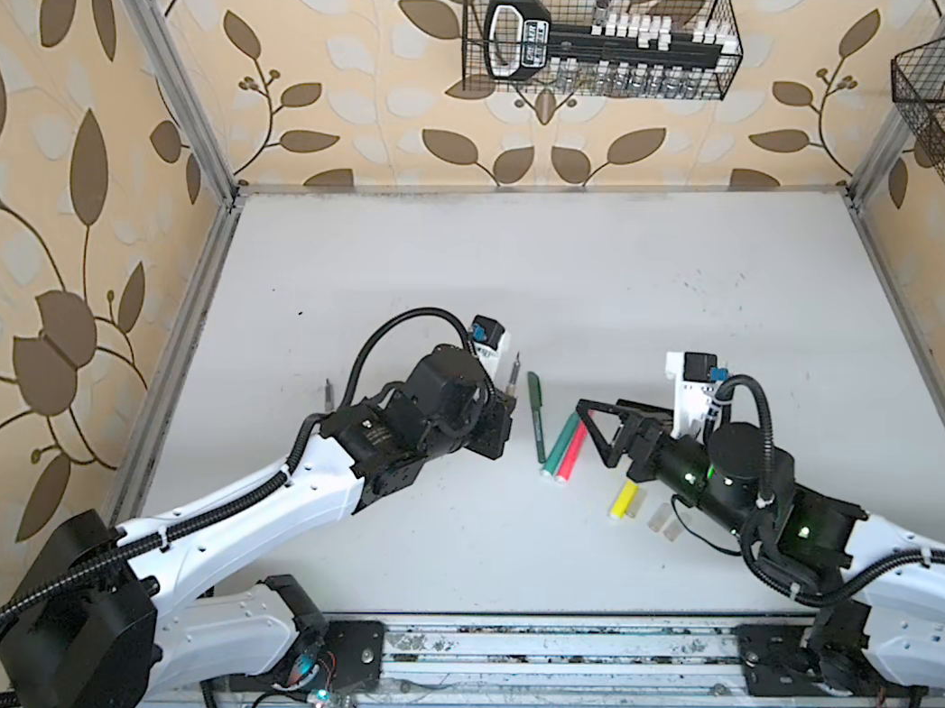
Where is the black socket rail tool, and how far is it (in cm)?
(621, 52), 83.4 cm
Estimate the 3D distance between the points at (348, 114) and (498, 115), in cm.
25.6
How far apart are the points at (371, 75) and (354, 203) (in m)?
0.253
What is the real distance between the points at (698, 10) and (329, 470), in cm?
80.9
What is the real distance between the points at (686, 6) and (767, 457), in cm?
66.8
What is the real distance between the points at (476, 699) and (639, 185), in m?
0.865
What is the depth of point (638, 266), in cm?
111.3
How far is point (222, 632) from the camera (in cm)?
55.1
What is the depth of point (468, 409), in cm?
64.6
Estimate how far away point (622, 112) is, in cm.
113.7
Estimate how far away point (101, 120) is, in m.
0.896
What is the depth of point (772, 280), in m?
1.105
